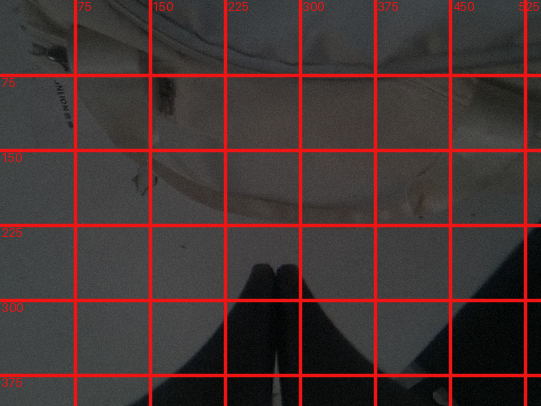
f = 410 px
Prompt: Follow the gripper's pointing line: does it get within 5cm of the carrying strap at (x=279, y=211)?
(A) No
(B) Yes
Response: (A) No

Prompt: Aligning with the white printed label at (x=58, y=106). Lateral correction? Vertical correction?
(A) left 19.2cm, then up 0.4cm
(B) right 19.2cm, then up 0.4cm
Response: (A) left 19.2cm, then up 0.4cm

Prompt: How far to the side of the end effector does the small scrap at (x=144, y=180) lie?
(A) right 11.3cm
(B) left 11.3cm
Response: (B) left 11.3cm

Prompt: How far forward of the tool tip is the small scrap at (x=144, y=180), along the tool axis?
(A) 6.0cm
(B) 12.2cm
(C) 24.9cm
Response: (C) 24.9cm

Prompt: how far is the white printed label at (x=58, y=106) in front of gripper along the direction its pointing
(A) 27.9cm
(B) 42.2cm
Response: (A) 27.9cm

